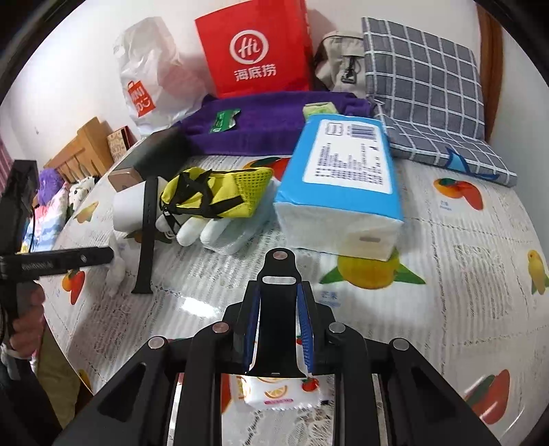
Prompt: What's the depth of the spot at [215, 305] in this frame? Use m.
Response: approx. 0.157 meters

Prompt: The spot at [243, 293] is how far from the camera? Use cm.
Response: approx. 16.0 centimeters

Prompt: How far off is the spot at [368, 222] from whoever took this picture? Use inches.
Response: approx. 5.1 inches

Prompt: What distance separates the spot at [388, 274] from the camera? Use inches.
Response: approx. 5.9 inches

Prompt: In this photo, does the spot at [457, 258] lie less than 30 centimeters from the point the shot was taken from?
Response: yes

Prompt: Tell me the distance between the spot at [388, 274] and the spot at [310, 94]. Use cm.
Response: approx. 38.7 centimeters

